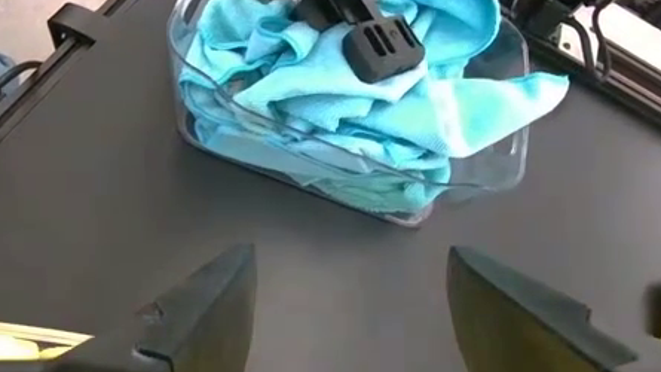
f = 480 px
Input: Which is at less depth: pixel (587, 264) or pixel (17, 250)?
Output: pixel (17, 250)
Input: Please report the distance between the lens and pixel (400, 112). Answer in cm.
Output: 31.0 cm
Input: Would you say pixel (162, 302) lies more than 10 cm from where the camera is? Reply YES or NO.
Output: NO
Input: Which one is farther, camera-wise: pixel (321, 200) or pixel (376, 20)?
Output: pixel (321, 200)
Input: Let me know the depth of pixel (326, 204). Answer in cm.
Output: 39.9 cm
